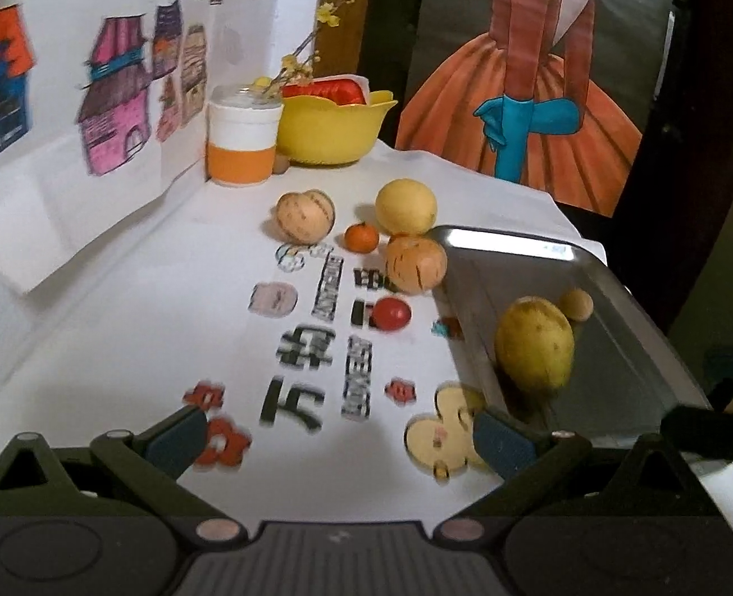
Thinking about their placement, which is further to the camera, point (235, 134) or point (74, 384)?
point (235, 134)

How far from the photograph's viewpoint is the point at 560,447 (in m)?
0.09

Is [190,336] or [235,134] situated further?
[235,134]

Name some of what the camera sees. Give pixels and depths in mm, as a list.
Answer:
- steel tray [634, 312]: 333 mm
- white-and-orange cup [242, 141]: 405 mm
- yellow-green pear-like fruit [535, 344]: 222 mm
- red tomato [391, 313]: 267 mm
- yellow bowl [331, 130]: 475 mm
- yellow round fruit [405, 206]: 369 mm

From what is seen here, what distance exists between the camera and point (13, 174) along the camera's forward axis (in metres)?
0.15

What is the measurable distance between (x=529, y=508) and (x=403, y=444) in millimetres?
142

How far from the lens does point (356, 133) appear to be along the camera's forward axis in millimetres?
494

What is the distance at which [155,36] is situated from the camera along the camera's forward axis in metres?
0.23

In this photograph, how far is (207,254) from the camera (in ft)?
1.03

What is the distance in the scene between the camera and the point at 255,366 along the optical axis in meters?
0.23

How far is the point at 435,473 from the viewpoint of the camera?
0.616 ft

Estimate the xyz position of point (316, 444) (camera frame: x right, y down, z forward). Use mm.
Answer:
(-24, 70, 191)

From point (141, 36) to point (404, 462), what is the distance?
1.039ft

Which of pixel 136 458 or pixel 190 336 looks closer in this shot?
pixel 136 458

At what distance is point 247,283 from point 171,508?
24.3cm

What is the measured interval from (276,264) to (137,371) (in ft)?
0.48

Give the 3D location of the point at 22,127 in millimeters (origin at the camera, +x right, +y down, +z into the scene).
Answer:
(-179, -93, 149)

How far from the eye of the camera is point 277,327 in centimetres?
25.8
